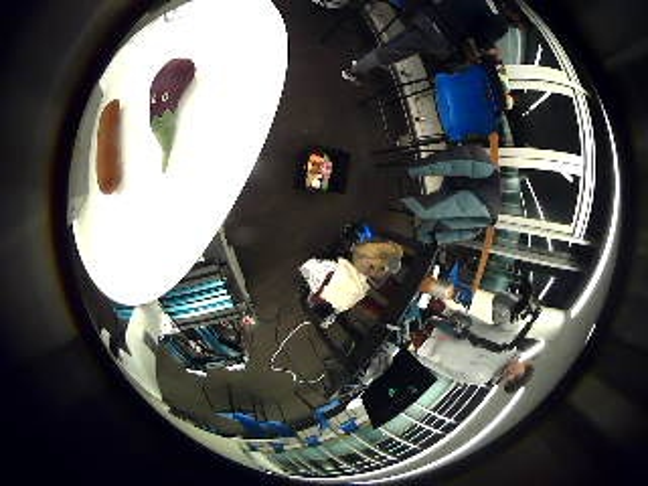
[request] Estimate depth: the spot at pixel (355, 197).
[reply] Looks like 1.404 meters.
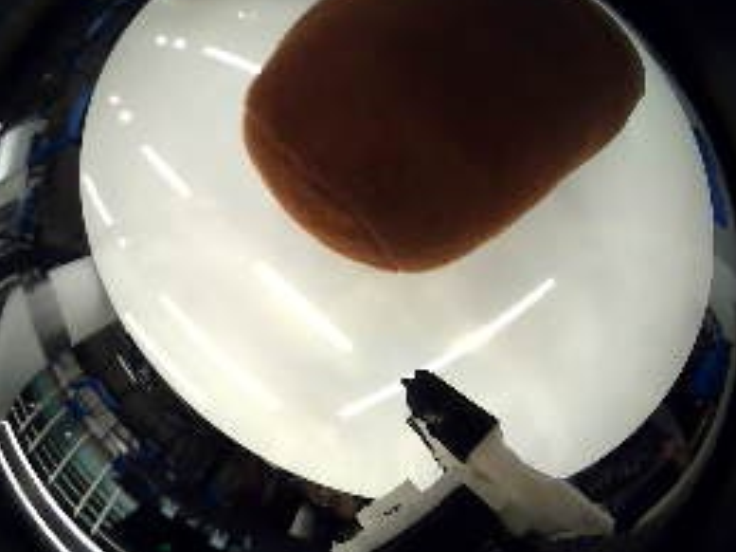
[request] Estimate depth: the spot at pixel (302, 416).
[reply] Looks like 0.139 meters.
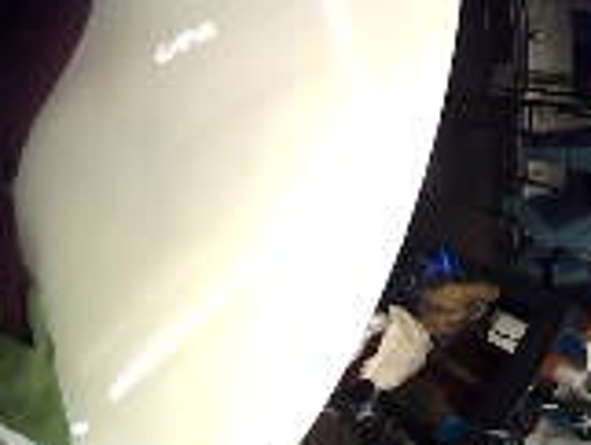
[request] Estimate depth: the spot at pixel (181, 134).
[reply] Looks like 0.097 meters.
